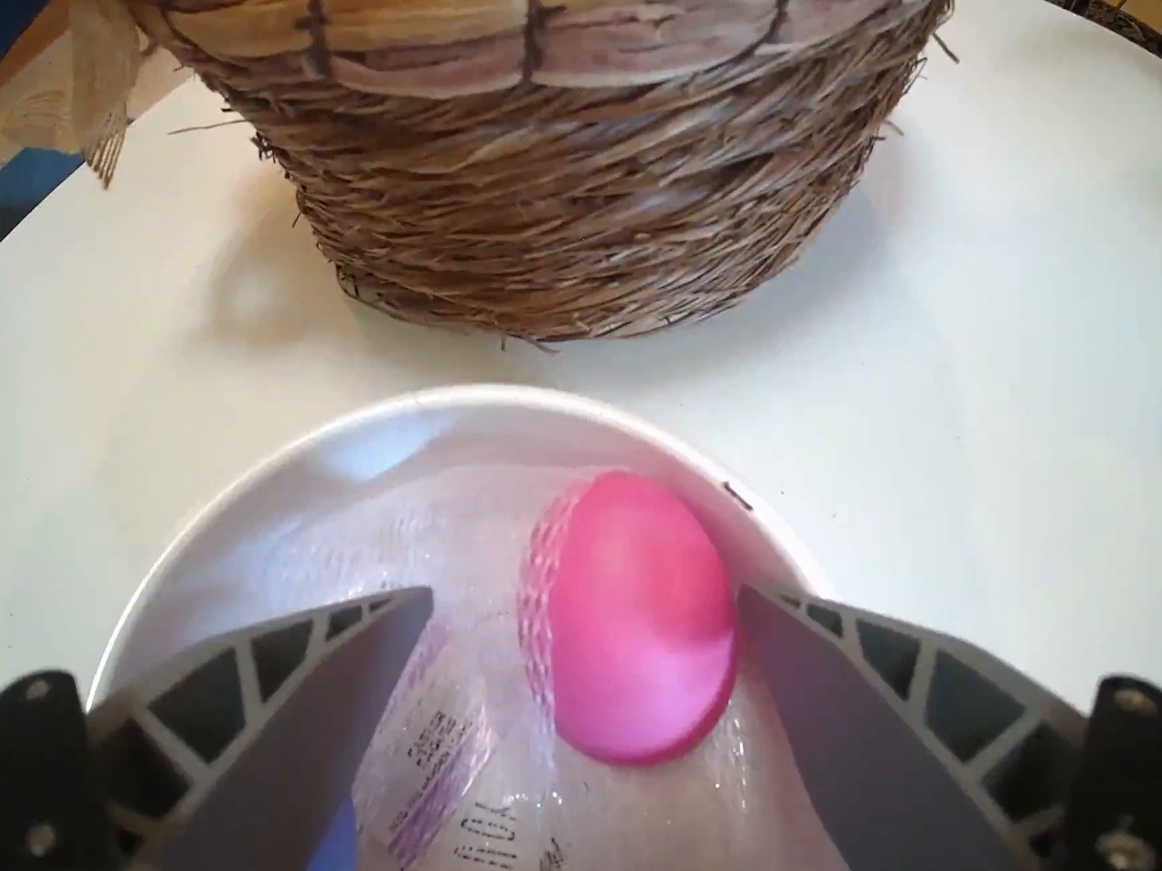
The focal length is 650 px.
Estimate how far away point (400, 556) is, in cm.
14.5
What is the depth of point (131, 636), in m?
0.117
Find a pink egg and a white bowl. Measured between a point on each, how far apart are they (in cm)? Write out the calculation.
Pink egg: at (629, 621), depth: about 11.4 cm
White bowl: at (253, 484), depth: about 12.9 cm
Offset in the image plane: about 7.9 cm
Depth offset = 12.9 - 11.4 = 1.5 cm
Total distance = sqrt(offset in the image plane^2 + depth offset^2) = sqrt(7.9^2 + 1.5^2) = 8.0 cm
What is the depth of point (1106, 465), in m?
0.173
